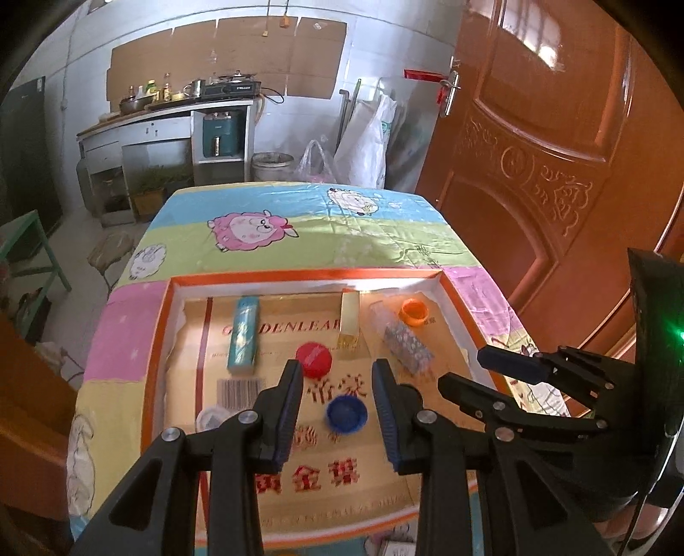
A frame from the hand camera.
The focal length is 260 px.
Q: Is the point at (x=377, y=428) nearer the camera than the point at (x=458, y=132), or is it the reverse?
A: The point at (x=377, y=428).
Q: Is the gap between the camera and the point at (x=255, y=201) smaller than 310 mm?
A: No.
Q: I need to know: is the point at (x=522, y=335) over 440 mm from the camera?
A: No.
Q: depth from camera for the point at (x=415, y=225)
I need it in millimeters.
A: Approx. 436 mm.
